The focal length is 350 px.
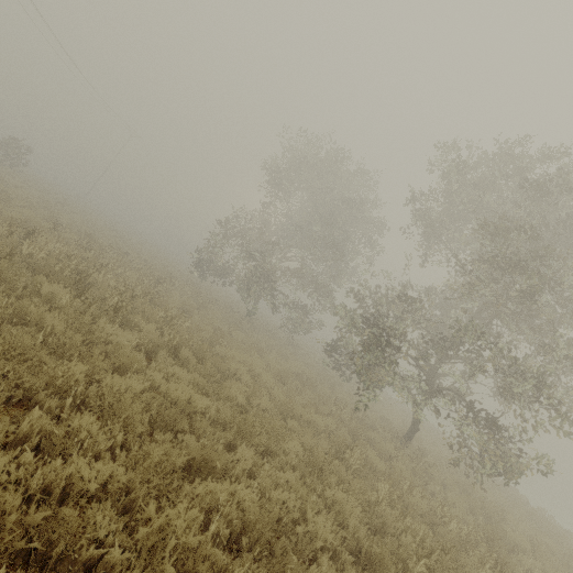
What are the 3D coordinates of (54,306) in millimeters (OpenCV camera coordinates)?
(-4742, 385, 7654)

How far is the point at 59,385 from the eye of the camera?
513 cm

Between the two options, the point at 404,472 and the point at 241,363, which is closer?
the point at 404,472

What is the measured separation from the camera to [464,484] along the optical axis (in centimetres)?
1334

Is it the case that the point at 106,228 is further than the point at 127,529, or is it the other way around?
the point at 106,228

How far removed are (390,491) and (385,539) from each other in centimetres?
150

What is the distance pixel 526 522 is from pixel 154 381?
53.1ft

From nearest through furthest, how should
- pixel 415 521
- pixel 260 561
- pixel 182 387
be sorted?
pixel 260 561 < pixel 182 387 < pixel 415 521

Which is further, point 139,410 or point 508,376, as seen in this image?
point 508,376

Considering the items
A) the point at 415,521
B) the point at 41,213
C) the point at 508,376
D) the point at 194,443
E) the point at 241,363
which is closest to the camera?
the point at 194,443

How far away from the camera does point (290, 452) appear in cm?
739

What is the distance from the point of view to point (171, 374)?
7746mm

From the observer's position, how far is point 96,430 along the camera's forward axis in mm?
4788

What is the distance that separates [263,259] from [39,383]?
17.4m

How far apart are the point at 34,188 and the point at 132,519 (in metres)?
29.4

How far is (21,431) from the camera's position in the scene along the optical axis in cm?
407

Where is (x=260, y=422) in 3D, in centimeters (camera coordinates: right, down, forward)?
(-52, 283, 756)

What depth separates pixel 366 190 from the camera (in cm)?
2746

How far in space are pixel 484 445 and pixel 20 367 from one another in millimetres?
12341

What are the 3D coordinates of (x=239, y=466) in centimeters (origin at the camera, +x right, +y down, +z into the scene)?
(-71, 279, 569)

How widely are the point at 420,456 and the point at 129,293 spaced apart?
11363 millimetres

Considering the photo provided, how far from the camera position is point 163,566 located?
10.6 ft
